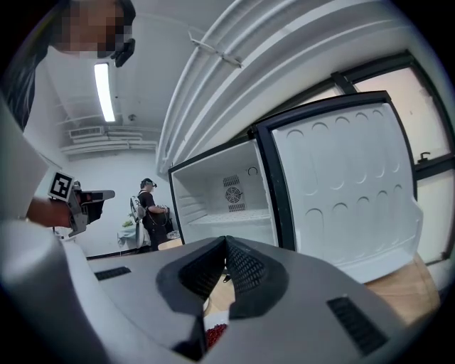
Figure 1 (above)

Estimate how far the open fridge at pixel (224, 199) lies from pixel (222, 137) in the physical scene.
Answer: 103.5 cm
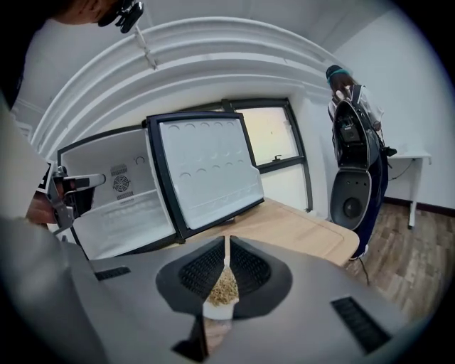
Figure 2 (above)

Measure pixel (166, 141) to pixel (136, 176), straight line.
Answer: 31.5 cm
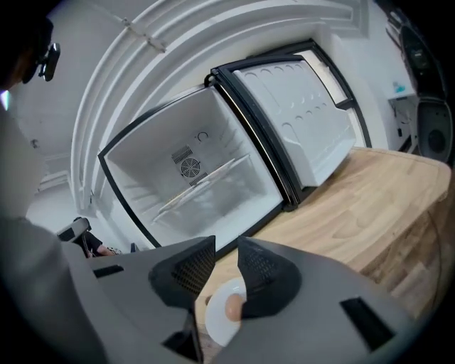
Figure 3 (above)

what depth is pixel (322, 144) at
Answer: 27.4 cm
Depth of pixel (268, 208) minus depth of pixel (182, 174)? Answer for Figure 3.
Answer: -12.9 cm
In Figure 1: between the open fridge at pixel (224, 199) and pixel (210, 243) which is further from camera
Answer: the open fridge at pixel (224, 199)
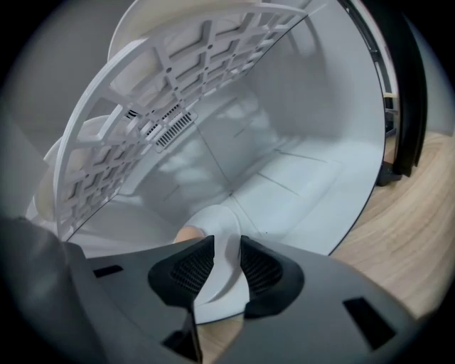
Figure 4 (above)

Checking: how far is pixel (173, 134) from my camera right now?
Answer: 18.2 cm
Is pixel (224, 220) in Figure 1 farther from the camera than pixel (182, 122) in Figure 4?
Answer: yes
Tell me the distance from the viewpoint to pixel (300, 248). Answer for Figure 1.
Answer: 20.2 cm
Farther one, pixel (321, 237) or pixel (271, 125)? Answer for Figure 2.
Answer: pixel (271, 125)
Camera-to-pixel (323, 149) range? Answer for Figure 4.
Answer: 12.6 cm
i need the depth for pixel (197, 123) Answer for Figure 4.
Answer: 18.7 cm
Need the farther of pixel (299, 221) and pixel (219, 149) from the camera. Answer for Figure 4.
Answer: pixel (219, 149)
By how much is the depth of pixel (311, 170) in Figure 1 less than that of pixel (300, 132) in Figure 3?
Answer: 6.8 cm
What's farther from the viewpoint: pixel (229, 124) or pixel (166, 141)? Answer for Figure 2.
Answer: pixel (229, 124)
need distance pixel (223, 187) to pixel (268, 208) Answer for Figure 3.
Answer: 23.3 cm
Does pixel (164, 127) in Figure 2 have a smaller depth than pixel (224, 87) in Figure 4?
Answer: no
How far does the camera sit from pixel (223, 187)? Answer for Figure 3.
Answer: 49.1 cm
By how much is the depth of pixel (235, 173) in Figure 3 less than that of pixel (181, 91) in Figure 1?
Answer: 22.5 cm
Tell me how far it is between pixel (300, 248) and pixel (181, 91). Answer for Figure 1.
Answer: 122.8 cm
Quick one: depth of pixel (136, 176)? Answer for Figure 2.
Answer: 45.7 cm
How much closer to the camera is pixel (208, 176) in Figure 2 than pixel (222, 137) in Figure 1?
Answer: 93.4 cm
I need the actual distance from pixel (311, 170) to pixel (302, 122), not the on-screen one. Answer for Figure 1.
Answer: 11.0 cm
